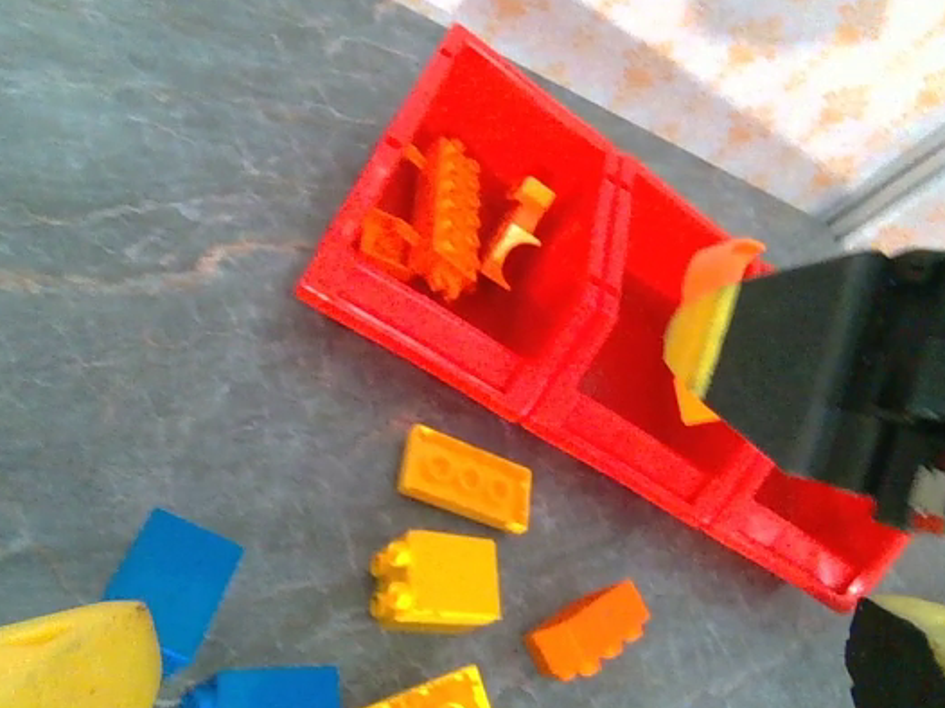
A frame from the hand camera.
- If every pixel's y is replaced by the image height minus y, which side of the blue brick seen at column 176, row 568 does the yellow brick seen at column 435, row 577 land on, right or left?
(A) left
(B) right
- B
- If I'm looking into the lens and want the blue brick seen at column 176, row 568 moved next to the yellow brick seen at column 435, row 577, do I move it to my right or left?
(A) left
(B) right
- A
